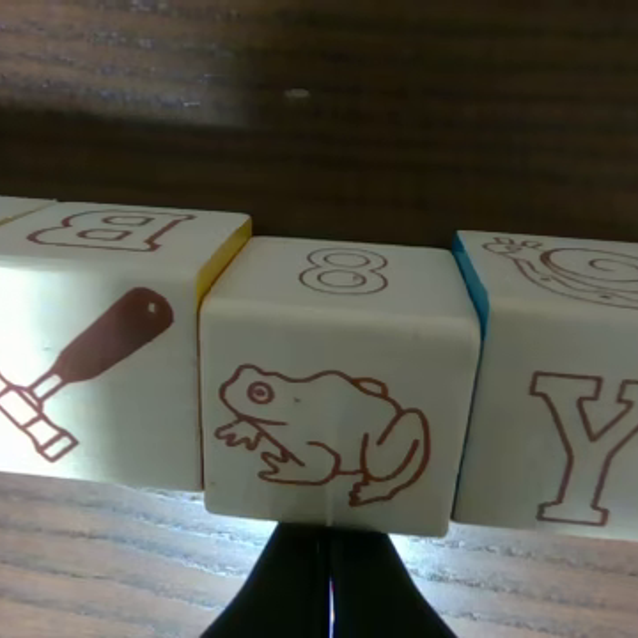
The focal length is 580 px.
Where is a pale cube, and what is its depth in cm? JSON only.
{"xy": [342, 339], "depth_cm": 6.1}
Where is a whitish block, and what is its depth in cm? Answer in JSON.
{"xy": [633, 353], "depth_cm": 5.8}
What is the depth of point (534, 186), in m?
0.08
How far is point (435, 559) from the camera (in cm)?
10.9
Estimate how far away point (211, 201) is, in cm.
8.8
